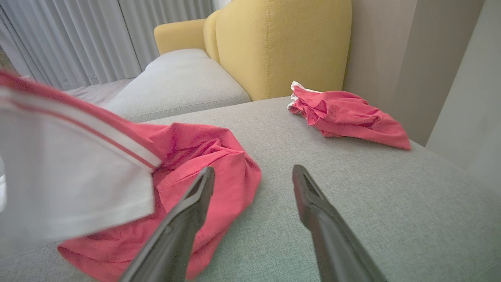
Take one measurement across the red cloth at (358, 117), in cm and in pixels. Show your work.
Actual size ≈ 18.7 cm
Endpoints: (290, 107), (399, 124)
Size in the image = sqrt((399 - 290)^2 + (124 - 107)^2) = 110 px
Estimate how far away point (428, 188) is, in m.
0.217
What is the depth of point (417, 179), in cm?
22.9
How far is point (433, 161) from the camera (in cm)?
25.4
